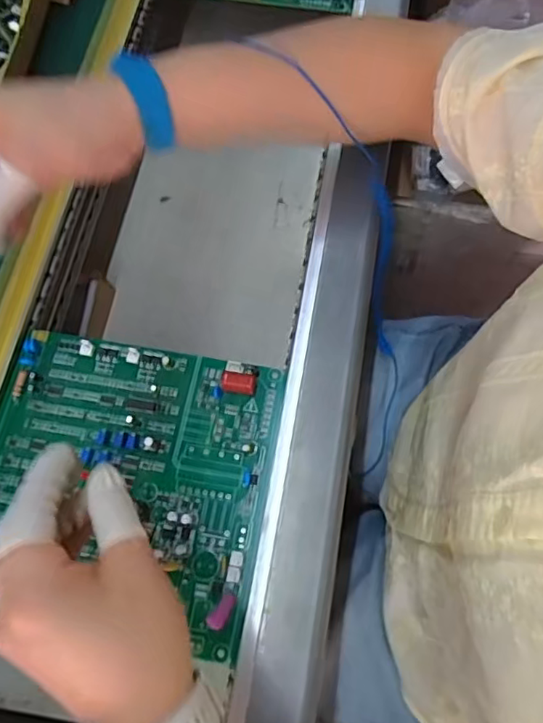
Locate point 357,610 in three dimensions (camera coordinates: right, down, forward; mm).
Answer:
(76, 207, 511)

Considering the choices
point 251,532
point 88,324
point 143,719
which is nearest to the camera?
point 143,719

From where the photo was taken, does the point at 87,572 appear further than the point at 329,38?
No

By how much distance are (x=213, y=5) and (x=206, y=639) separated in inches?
20.19

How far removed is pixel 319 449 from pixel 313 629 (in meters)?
0.10

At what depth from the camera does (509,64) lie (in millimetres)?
297

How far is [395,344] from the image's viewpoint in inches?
21.83

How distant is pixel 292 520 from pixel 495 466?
12.8 cm

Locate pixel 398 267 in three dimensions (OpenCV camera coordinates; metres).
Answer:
(0.188, -0.139, 0.814)

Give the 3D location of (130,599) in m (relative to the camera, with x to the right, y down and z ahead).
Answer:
(-0.058, 0.098, 0.263)

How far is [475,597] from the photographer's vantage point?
30.7cm

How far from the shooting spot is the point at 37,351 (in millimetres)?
417

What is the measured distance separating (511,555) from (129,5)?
1.703ft

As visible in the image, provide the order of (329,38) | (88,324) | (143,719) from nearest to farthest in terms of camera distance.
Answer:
(143,719)
(329,38)
(88,324)

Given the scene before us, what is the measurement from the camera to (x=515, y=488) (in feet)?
0.94

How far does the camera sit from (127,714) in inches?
9.98

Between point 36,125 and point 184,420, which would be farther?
point 184,420

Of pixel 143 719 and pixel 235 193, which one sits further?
pixel 235 193

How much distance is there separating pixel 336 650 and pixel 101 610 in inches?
13.02

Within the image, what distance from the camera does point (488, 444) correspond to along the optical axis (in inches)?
12.30

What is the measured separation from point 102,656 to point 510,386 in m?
0.23

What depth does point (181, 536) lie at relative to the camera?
38.0 centimetres

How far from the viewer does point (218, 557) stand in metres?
0.38
